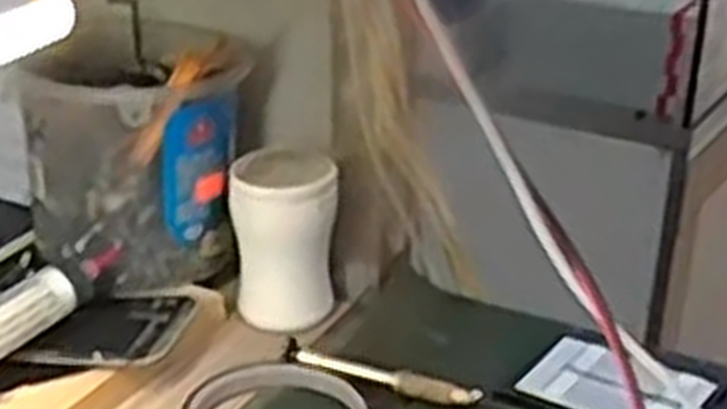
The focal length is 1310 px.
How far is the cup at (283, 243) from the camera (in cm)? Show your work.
Endpoints: (283, 149), (283, 335)
Physical size ≈ 9.6 cm
Size in the image = 335 - 149 = 186 px
Depth = focal length × physical size / size in the image = 1310 × 9.6 / 186 = 67.6 cm
